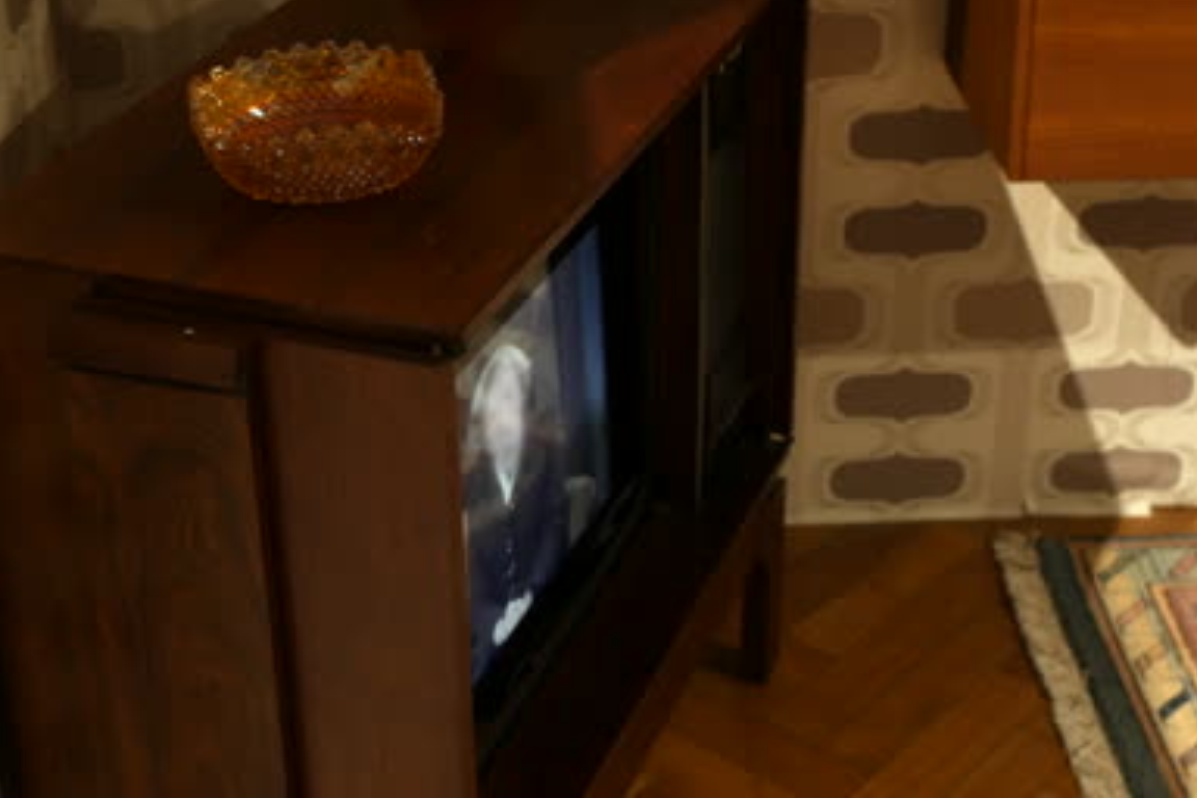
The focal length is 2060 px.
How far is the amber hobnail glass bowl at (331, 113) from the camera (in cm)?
158.0
